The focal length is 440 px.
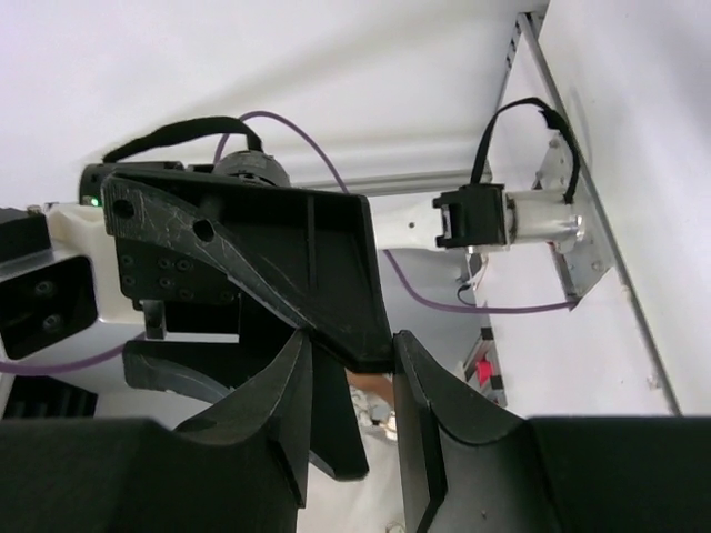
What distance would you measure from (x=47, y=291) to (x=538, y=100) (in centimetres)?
53.5

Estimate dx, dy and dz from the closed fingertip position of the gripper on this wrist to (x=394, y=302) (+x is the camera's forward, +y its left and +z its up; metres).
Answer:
(1.387, -0.112, -0.086)

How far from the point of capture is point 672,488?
31mm

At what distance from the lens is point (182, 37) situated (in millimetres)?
688

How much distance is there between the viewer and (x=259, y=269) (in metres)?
0.148

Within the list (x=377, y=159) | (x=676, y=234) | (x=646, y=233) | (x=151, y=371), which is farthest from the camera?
(x=377, y=159)

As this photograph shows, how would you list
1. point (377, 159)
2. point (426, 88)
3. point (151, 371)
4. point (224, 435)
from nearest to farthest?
point (224, 435) < point (151, 371) < point (426, 88) < point (377, 159)

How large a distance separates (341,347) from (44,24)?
2.662ft

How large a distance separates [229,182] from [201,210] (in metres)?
0.015

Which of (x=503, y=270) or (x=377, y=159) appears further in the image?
(x=377, y=159)

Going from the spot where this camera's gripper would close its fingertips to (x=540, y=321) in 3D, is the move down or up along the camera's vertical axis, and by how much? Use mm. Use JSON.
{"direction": "down", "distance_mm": 55}

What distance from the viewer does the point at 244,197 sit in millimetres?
173

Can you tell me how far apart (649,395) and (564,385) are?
19.9cm

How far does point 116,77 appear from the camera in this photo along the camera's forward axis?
0.741 metres

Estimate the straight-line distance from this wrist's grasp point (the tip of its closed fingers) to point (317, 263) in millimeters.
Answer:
33

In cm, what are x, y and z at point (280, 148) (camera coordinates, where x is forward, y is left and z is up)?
(90.1, 17.2, 25.6)

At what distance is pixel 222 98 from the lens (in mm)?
793

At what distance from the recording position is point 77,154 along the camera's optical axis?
2.928ft

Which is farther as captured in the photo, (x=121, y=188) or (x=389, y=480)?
(x=389, y=480)

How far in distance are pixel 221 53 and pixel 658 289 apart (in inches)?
27.84

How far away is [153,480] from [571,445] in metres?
0.033

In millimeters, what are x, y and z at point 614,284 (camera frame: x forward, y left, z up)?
(454, -263, -13)

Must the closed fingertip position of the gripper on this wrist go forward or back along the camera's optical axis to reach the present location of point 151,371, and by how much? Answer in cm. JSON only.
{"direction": "forward", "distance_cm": 4.7}

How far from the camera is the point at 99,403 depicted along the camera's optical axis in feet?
8.498

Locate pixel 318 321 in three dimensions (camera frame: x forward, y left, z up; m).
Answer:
(0.138, 0.014, -0.016)

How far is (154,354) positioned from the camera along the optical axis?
0.193 metres

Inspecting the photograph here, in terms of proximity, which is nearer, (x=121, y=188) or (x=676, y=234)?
(x=121, y=188)
